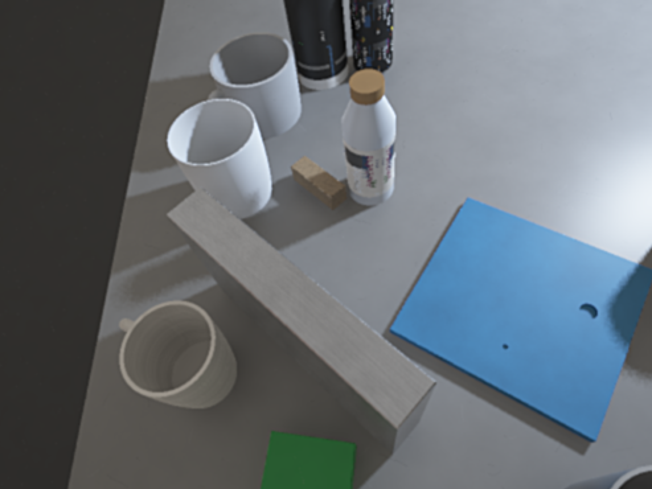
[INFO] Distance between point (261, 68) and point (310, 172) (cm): 18.5
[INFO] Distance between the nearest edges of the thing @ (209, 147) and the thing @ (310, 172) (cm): 2.4
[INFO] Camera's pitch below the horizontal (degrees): 58
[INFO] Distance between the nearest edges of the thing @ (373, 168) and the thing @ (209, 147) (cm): 8.5
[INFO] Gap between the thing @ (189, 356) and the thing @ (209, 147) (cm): 13.1
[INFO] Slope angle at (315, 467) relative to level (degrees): 0
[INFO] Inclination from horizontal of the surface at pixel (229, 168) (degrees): 90
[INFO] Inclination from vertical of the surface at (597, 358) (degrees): 90
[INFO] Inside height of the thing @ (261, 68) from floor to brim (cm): 7.4
